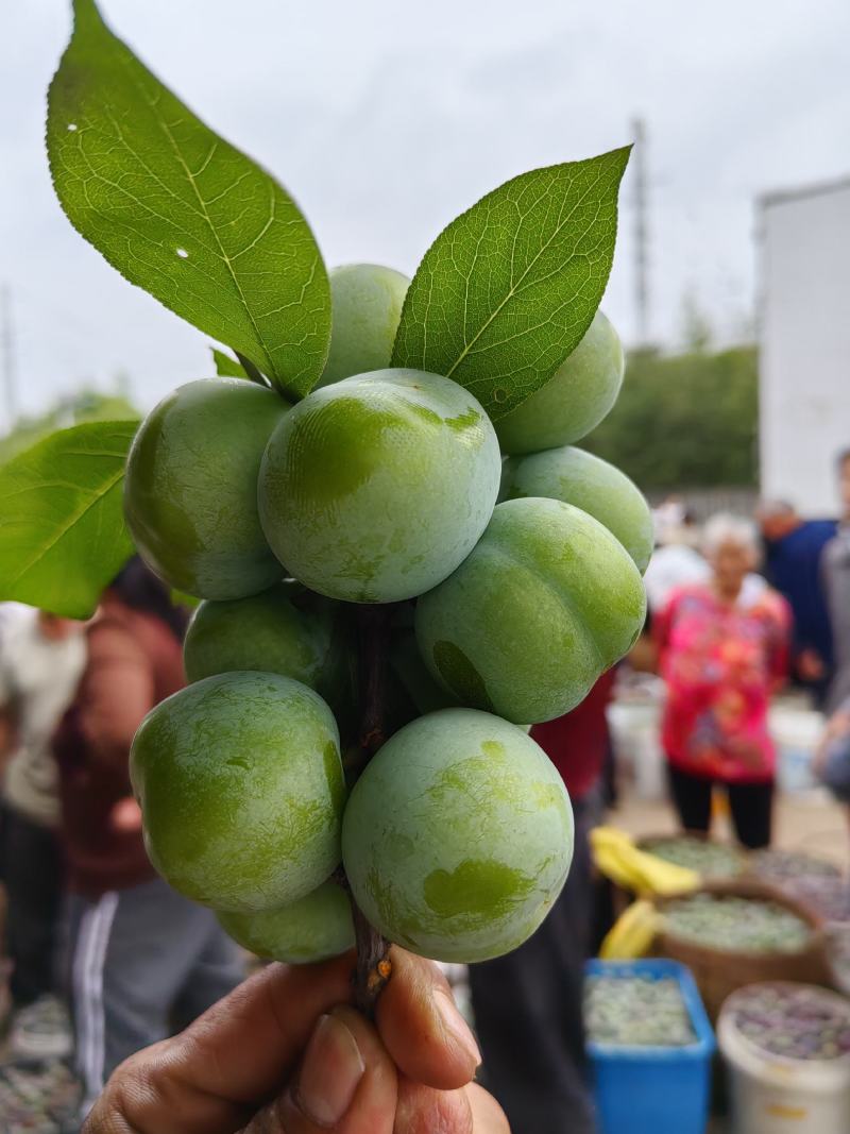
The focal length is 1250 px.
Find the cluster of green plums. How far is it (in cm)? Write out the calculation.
Location: (454, 623)
Edges: (335, 951), (403, 276)
Size in the image = sqrt((403 - 335)^2 + (951 - 276)^2) = 678 px
Real size ≈ 12.1 cm
Distance from the camera = focal length * real size / size in the image = 1250 * 12.1 / 678 = 22.3 cm
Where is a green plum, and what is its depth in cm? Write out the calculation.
Location: (458, 835)
Edges: (444, 961), (472, 709)
Size in the image = sqrt((472 - 444)^2 + (961 - 709)^2) = 254 px
Real size ≈ 4.5 cm
Distance from the camera = focal length * real size / size in the image = 1250 * 4.5 / 254 = 22.1 cm
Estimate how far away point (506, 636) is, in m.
0.223
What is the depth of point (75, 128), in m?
0.216
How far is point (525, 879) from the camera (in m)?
0.220
